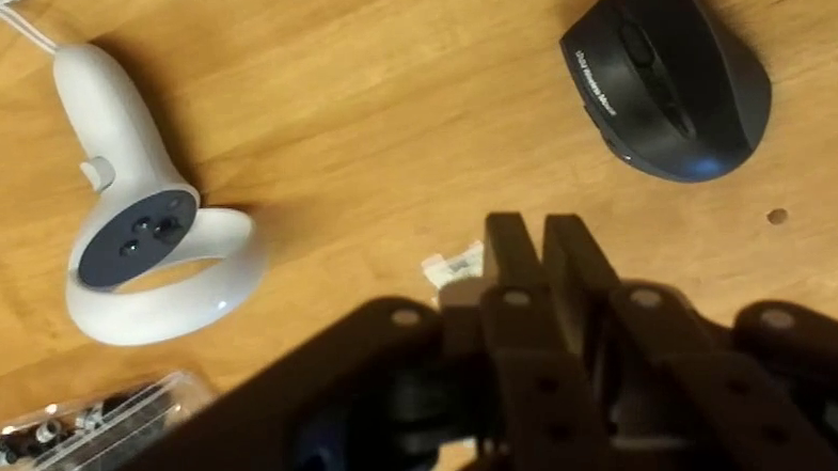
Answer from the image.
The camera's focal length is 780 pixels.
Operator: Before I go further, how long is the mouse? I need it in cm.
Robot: I'd put the mouse at 9.4 cm.
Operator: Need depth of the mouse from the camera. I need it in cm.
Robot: It's about 31.5 cm away.
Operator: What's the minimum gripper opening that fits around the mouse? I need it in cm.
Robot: I'd put it at 6.6 cm.
